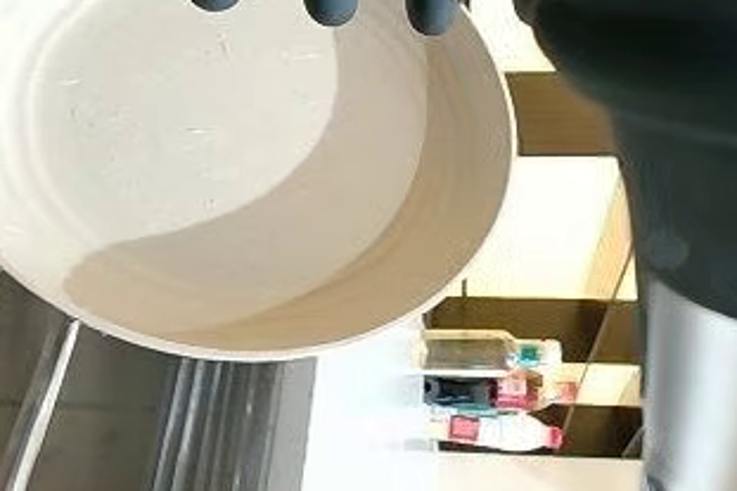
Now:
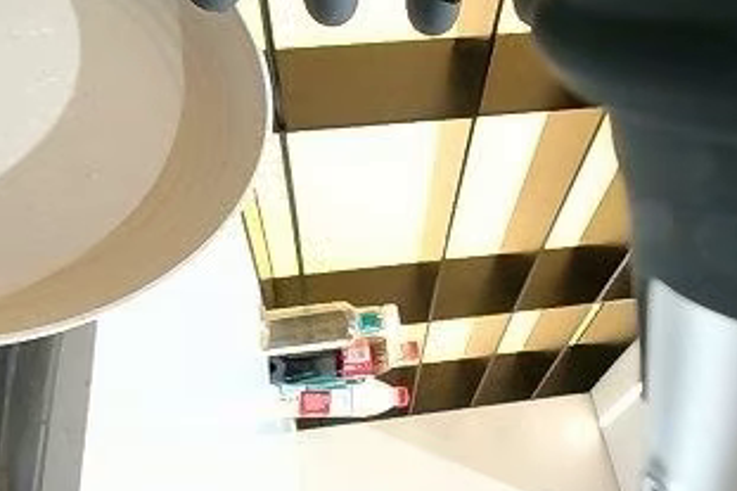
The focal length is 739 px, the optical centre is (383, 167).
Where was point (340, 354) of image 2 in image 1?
[495, 384]
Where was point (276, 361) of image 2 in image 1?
[431, 381]
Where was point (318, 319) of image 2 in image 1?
[476, 344]
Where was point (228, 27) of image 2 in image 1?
[484, 63]
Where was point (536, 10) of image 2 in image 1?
on the gripper
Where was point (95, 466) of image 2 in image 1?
[312, 478]
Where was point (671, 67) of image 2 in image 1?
on the gripper
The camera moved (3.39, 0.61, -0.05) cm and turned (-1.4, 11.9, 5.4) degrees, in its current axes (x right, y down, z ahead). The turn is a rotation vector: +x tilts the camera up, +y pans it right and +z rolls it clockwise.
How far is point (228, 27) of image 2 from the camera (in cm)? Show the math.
Same point in image 1: (484, 63)
Lens distortion: small
Corrected for the turn = (484, 63) rotated by (1.4, -11.9, -5.4) degrees = (319, 43)
Disparity in x = 319 − 228 = 91 px
Pixels from centre = 319 − 383 = -64 px
Depth = (focal length × move right − pixels from centre × move ahead) / disparity = (739 × 3.39 − (-64) × (-0.05)) / 91 = (2505.21 − 3.2) / 91 = 2502.01 / 91 = 27.5 cm
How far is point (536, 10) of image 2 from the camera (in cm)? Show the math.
Same point in image 1: it moves with the camera, so can't triangulate
Depth by eye ≈ 7.2 cm
